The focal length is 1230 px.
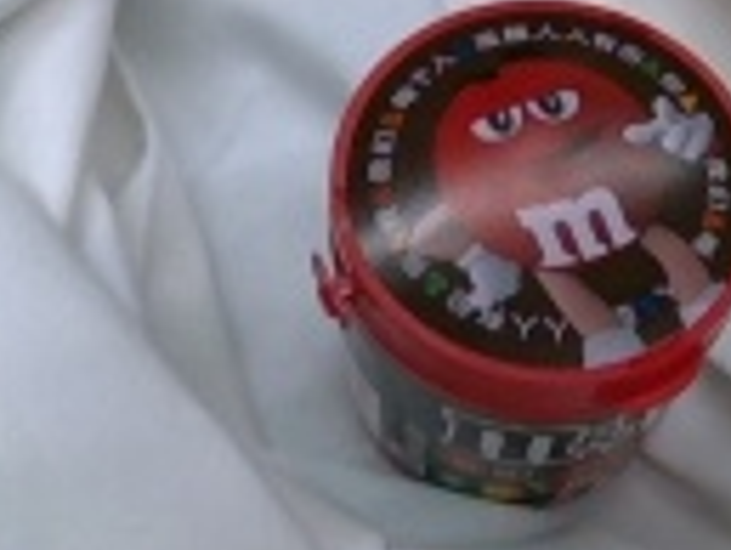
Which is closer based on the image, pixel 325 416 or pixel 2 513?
pixel 2 513

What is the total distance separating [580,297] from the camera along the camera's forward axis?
170 mm

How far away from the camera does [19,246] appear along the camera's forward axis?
0.206 meters

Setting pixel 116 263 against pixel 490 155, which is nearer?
pixel 490 155

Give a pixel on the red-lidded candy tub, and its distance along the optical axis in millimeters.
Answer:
(546, 252), 172 millimeters

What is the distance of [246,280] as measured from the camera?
261 millimetres

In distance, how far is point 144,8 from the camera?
0.934 feet

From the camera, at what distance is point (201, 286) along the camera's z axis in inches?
9.99

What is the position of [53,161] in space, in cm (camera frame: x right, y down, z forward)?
(-5.5, -2.0, 22.6)

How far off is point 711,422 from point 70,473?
123 millimetres

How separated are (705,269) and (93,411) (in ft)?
0.303

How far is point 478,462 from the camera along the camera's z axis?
19.7 centimetres

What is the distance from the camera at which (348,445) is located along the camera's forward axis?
0.241m

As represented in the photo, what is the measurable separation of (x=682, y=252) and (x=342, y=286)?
0.050 metres

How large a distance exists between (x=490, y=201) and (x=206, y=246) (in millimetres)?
103

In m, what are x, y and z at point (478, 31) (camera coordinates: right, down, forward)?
(0.018, -0.037, 0.190)

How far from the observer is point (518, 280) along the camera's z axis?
0.171m
